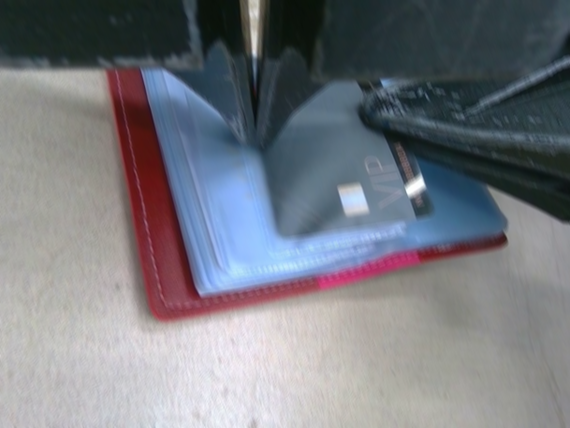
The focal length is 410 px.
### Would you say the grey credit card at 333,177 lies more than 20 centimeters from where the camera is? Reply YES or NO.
NO

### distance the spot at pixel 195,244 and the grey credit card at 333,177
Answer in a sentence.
The actual distance between the spot at pixel 195,244 and the grey credit card at 333,177 is close to 5.8 centimeters.

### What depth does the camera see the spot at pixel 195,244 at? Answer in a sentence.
The estimated depth of the spot at pixel 195,244 from the camera is 12.2 centimeters.

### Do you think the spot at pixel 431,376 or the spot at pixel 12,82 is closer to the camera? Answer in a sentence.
Looking at the spot at pixel 431,376 and the spot at pixel 12,82, what sits nearer the lens is the spot at pixel 12,82.

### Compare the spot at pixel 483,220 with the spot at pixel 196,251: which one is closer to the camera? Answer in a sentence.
From the camera's viewpoint, the closer of the spot at pixel 483,220 and the spot at pixel 196,251 is the spot at pixel 196,251.

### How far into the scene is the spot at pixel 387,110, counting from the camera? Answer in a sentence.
The spot at pixel 387,110 is at a depth of 15.2 centimeters.

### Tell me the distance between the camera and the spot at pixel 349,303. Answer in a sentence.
Along the camera's viewing axis, the spot at pixel 349,303 is 15.8 centimeters out.

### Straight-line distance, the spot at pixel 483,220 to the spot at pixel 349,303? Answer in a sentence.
The straight-line distance between the spot at pixel 483,220 and the spot at pixel 349,303 is 6.7 centimeters.

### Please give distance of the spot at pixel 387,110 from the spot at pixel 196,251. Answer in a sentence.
The direct distance between the spot at pixel 387,110 and the spot at pixel 196,251 works out to 8.7 centimeters.

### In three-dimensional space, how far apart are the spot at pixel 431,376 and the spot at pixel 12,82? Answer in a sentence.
The distance from the spot at pixel 431,376 to the spot at pixel 12,82 is 18.4 centimeters.

